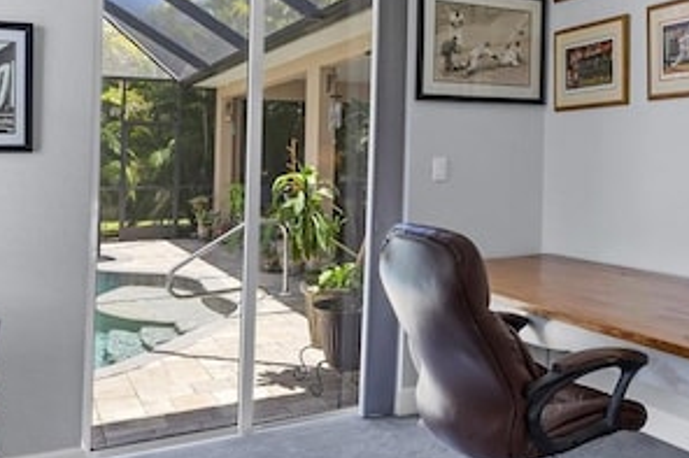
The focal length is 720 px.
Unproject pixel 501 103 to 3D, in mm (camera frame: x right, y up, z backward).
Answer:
(832, 663, -3676)

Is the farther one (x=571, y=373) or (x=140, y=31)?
(x=140, y=31)

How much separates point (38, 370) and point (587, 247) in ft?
8.20

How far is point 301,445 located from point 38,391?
1063mm

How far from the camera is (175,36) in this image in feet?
10.3

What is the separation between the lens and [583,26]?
11.4 ft

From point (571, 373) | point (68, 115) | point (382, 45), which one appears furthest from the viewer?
point (382, 45)

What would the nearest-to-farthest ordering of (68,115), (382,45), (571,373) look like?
(571,373) → (68,115) → (382,45)

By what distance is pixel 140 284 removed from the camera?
320cm

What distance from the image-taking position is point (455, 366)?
2046mm

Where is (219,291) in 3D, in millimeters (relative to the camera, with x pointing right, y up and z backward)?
(-543, -271, -3346)

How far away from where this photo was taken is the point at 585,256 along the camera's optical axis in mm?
3566

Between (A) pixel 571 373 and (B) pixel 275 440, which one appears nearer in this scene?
(A) pixel 571 373

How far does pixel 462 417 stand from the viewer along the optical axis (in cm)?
209

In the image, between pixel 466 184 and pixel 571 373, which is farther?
pixel 466 184

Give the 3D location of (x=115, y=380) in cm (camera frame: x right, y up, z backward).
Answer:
(-95, -63, -323)

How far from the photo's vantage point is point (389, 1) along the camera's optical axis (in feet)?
11.1

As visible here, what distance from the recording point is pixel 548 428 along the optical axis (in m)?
2.06

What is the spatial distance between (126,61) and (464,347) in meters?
1.92

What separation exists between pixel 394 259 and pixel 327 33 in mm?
1675

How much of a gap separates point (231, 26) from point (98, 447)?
186cm

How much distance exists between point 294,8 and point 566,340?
1.93m

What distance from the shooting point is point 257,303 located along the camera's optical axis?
3382 mm
